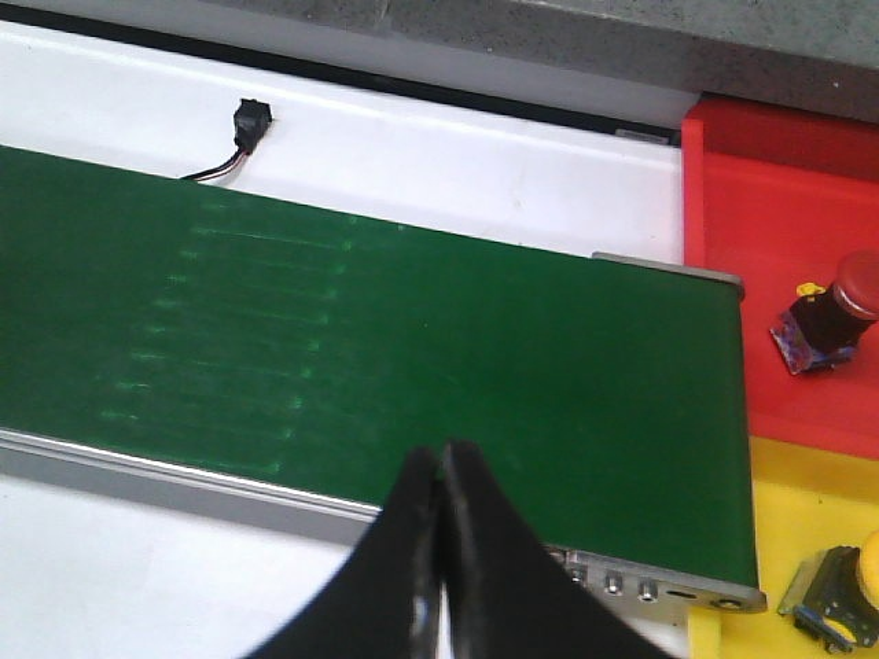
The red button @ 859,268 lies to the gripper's right.
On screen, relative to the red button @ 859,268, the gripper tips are lower.
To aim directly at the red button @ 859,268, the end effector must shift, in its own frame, down.
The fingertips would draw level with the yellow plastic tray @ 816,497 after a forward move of 21 cm.
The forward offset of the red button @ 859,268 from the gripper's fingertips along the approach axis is 24 cm.
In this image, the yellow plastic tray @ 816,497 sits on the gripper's right.
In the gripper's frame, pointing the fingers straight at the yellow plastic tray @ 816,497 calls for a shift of 20 cm right and 15 cm down.
